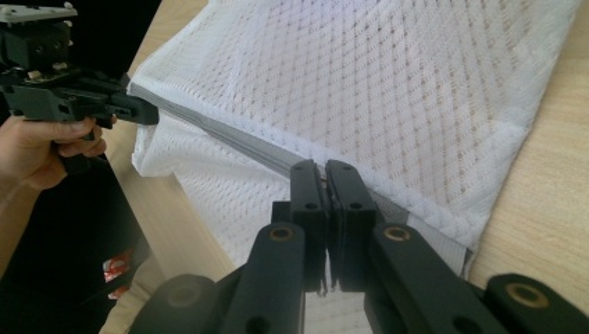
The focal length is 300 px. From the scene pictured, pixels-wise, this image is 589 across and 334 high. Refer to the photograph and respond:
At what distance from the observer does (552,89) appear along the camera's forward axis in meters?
0.112

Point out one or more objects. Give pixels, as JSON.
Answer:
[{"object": "grey strip", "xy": [228, 137]}, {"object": "mesh", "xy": [389, 84]}]

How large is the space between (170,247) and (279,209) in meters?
0.207

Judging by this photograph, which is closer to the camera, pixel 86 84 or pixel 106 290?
pixel 86 84

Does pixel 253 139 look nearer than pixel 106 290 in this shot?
Yes

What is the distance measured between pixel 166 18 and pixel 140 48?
77 mm

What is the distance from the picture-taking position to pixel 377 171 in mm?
128

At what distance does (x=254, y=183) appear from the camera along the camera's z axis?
19.2 cm

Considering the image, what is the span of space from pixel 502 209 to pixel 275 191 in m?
0.111

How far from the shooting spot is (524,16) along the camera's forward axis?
115mm

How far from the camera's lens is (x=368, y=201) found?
81 mm

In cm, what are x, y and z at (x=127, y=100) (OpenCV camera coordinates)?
(-14.1, -5.7, 25.5)

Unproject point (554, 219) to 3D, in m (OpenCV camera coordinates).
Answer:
(0.090, 0.018, 0.103)

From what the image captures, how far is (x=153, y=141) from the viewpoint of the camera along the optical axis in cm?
25.1

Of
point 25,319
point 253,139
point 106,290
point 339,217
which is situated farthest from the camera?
point 106,290

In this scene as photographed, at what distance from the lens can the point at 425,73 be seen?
142 millimetres

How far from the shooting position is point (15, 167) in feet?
0.902
